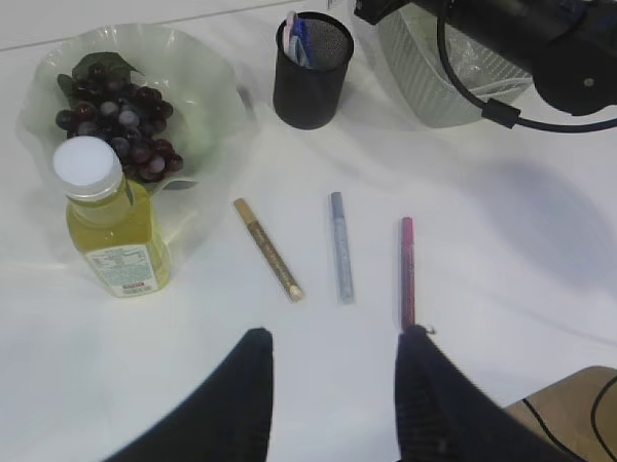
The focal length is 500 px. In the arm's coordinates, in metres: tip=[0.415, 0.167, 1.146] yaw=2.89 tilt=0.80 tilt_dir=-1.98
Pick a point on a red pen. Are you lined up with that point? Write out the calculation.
Red pen: pixel (407, 270)
Where the gripper would land, going straight down: (261, 432)
Gap right in the picture: about 0.146 m
Gap up in the picture: about 0.162 m
Picture right, in the arm's axes = (cos(yaw), sin(yaw)) = (cos(2.89), sin(2.89)) = (-0.969, 0.249)
Picture up, in the arm's axes = (-sin(yaw), cos(yaw)) = (-0.249, -0.969)
Move = gap right * picture right + gap up * picture up = 0.146 * (-0.969, 0.249) + 0.162 * (-0.249, -0.969) = (-0.182, -0.121) m
Target = tip + move = (0.415, 0.167) + (-0.182, -0.121) = (0.233, 0.046) m
Distance to move = sqrt((-0.182)^2 + (-0.121)^2) = 0.219 m
Lined up (within 0.02 m)? 0.219 >= 0.02, so no
